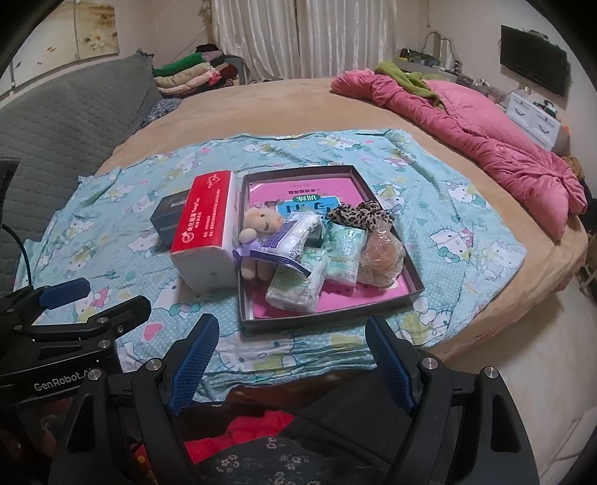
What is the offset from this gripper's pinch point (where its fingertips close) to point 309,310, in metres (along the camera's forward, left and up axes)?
(0.115, -0.015, -0.024)

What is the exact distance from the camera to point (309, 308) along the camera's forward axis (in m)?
0.24

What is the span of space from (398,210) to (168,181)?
21.89 inches

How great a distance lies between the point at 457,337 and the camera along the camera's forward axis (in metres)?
0.26

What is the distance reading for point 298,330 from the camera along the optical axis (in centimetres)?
26.5

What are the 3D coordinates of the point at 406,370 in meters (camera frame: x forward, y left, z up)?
(0.072, -0.043, -0.044)

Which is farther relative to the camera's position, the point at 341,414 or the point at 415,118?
the point at 415,118

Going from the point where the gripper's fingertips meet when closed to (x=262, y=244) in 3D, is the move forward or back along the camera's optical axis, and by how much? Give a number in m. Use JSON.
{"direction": "forward", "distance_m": 0.131}

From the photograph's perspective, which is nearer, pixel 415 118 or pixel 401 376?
pixel 401 376

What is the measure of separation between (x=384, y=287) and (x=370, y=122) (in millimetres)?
699

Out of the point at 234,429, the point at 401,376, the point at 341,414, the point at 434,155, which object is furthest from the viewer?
the point at 434,155

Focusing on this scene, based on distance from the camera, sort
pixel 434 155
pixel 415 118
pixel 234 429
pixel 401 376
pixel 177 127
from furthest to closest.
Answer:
1. pixel 177 127
2. pixel 415 118
3. pixel 434 155
4. pixel 234 429
5. pixel 401 376

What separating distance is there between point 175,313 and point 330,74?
3116mm

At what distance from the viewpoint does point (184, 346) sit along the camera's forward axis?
88 mm

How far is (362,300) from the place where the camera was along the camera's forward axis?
0.932 ft

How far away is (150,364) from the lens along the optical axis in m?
0.07

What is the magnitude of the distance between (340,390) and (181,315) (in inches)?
9.01

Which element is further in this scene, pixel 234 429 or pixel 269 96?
pixel 269 96

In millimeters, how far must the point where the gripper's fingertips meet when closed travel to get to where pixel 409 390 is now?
77

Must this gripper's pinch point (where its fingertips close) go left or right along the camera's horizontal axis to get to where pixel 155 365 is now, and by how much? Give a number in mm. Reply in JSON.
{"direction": "left", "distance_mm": 57}

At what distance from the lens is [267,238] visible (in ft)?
0.94

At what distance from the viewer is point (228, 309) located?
29.3cm

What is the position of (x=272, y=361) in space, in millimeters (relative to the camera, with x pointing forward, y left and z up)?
(256, 26, -128)

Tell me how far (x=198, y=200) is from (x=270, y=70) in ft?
9.15

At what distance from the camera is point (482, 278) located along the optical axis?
283 mm

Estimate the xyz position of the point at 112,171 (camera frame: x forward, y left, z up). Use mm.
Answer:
(587, 644, 298)

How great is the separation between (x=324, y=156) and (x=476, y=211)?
15.24 inches
